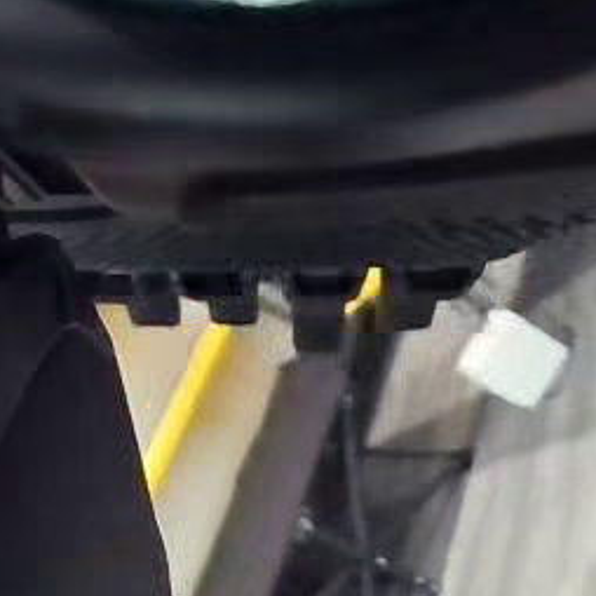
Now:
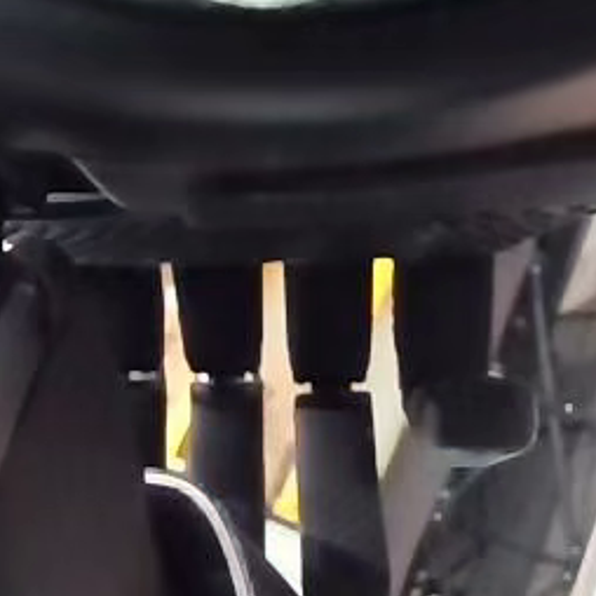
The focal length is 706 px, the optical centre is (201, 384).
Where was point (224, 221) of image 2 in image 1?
on the gripper
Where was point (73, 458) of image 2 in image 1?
moved
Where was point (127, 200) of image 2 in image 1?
on the gripper
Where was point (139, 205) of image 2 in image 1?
on the gripper
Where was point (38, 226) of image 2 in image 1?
on the gripper
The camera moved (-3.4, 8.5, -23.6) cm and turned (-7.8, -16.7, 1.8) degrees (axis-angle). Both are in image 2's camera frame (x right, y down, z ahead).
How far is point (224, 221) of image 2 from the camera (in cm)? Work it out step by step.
Same point in image 1: it moves with the camera, so can't triangulate
Estimated depth ≈ 6.9 cm
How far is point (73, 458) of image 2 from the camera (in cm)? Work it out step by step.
Same point in image 1: it moved, so can't triangulate
Estimated depth ≈ 6.8 cm
